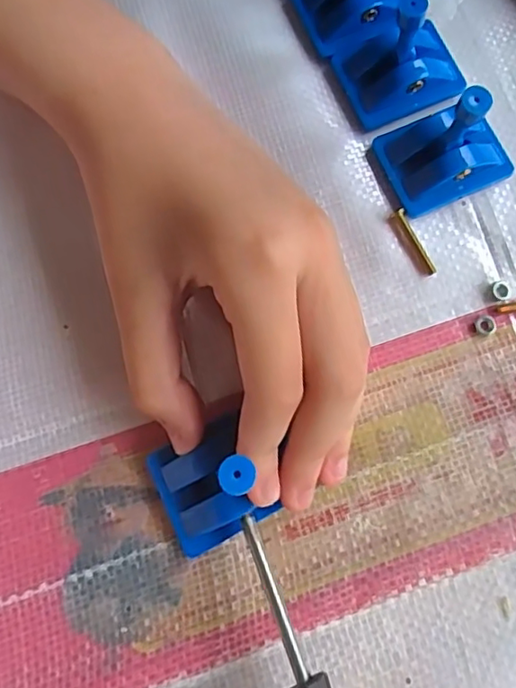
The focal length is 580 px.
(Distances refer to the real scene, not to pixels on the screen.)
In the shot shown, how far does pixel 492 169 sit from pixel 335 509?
0.131m

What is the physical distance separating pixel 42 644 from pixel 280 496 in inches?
3.33

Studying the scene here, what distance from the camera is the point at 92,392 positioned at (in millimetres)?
209

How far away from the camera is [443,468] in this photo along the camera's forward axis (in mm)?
196

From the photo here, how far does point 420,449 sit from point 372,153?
4.25 inches

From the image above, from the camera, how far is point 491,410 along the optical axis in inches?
7.68

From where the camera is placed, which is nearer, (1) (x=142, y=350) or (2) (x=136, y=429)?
(1) (x=142, y=350)

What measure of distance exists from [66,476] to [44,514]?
1.2 centimetres

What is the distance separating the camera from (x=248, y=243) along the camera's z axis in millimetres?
148

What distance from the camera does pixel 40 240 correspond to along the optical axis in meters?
0.217

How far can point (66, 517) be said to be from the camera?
8.08 inches

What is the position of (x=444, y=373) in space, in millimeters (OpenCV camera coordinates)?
(65, 9, 199)

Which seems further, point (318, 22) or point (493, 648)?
point (318, 22)

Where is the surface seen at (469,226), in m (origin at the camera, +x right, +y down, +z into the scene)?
(0.078, -0.044, 0.204)

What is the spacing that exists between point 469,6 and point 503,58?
0.028 metres

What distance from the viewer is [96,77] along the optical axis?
6.82 inches

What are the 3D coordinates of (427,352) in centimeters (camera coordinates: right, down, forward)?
(6.0, 0.2, 20.0)

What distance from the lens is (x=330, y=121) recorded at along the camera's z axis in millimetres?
211

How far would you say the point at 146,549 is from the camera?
20.1cm

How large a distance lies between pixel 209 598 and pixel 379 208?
13.9 centimetres

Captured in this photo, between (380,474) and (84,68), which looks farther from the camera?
(380,474)
